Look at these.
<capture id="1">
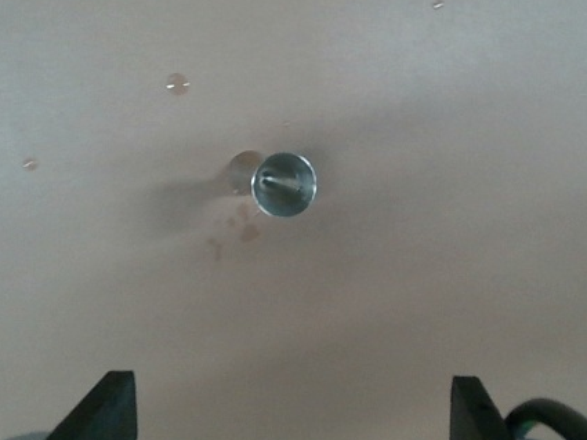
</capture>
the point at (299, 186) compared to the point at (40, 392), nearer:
the point at (299, 186)
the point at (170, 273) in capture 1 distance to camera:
0.49 meters
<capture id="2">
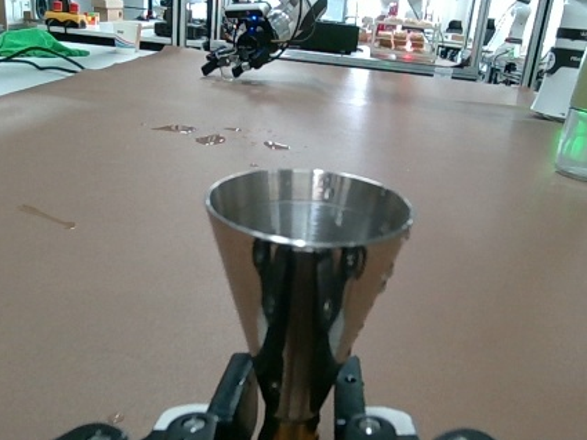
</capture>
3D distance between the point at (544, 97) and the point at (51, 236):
1.06 meters
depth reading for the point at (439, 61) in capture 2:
2.48 meters
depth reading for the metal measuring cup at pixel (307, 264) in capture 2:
0.10 meters
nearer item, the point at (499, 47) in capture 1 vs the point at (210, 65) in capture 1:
the point at (210, 65) in capture 1
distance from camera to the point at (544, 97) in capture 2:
1.11 meters
